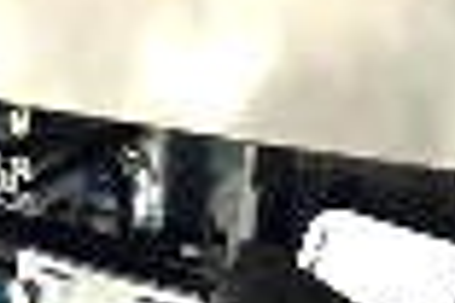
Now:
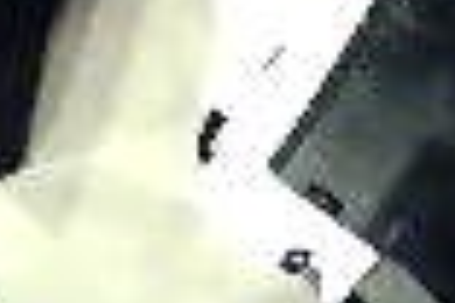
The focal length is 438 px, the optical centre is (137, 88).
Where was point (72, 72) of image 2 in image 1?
out of view
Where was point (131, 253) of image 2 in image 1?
out of view
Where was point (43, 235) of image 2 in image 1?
out of view
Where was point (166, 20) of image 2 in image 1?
out of view
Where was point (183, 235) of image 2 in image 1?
out of view
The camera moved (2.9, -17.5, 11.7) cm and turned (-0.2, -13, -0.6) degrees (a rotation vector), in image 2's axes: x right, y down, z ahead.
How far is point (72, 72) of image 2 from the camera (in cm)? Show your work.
Match in image 1: out of view, so can't triangulate
Depth by eye: about 18.7 cm
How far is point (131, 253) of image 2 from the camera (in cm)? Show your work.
Match in image 1: out of view, so can't triangulate
Depth by eye: about 18.5 cm
